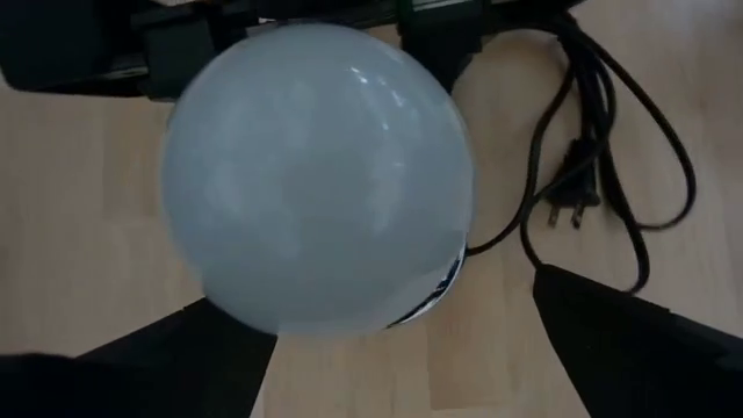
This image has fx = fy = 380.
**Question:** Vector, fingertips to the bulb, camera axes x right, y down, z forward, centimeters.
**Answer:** (-2.0, -2.4, -4.6)

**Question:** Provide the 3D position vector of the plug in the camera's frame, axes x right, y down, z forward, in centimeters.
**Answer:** (11.1, -0.9, 20.9)

